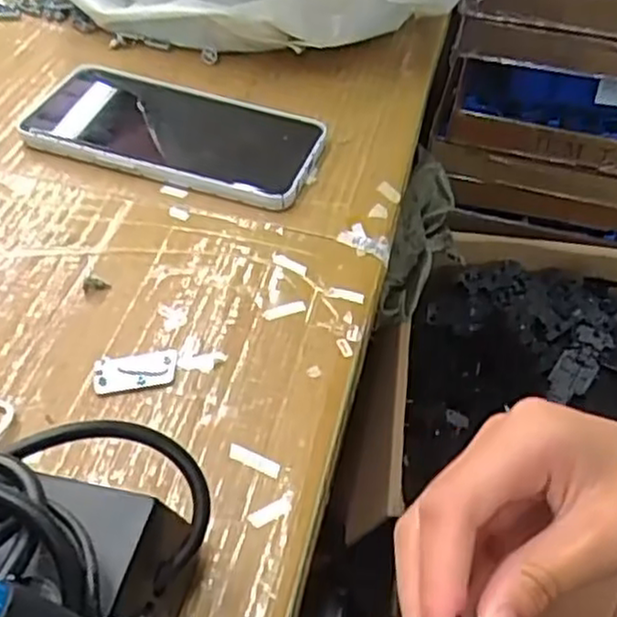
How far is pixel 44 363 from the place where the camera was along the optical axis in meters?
0.34

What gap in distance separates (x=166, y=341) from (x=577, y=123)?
788mm

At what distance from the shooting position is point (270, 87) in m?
0.47

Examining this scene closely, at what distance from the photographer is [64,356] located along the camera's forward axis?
1.106 feet

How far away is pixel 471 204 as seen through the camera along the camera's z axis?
1012mm

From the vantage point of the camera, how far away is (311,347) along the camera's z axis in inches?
13.59

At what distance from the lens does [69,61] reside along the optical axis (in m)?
0.50

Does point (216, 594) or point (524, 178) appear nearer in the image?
point (216, 594)

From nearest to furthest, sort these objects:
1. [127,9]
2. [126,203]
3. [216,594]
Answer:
[216,594]
[126,203]
[127,9]

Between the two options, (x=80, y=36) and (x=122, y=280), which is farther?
(x=80, y=36)

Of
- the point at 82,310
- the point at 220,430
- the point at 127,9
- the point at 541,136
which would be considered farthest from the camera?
the point at 541,136

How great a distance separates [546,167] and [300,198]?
62.9 centimetres

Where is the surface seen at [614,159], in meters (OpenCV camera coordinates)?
(0.400, -0.195, 0.896)

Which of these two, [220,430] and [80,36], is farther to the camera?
[80,36]

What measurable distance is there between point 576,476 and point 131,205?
0.28 m

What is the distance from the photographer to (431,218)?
36.75 inches

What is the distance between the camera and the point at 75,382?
1.075 feet

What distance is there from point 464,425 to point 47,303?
1.886 feet

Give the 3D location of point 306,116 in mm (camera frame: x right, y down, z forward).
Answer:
(0, -119, 445)

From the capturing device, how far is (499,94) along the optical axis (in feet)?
2.98

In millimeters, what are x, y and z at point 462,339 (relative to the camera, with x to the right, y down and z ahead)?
(203, 40, 920)

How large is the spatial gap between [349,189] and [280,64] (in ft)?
0.42

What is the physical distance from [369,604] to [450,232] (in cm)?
48.0
